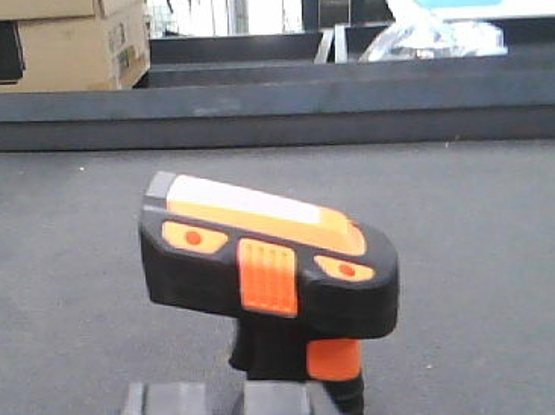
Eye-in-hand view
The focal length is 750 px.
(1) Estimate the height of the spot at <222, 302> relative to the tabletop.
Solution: It's 15 centimetres up.
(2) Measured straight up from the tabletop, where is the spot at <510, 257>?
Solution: It's 0 centimetres up.
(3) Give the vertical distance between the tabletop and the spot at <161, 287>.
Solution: Its height is 16 centimetres.
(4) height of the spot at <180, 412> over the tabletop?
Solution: It's 22 centimetres up.
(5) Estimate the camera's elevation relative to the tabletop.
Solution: The camera is at 29 centimetres.
